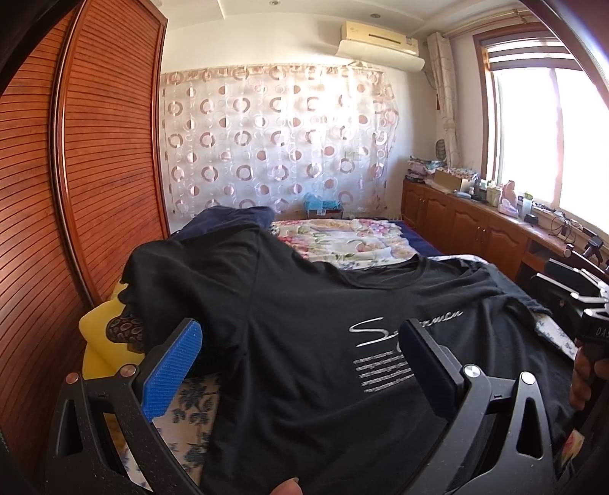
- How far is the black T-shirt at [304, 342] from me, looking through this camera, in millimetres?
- It's roughly 251 millimetres from the lens.
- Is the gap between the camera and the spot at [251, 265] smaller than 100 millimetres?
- No
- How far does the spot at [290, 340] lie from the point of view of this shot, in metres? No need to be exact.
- It's 0.25 metres away.
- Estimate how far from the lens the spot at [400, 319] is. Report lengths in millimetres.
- That's 286 millimetres.
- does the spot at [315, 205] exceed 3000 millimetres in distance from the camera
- No
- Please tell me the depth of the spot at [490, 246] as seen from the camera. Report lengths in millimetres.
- Estimated at 1109 millimetres.
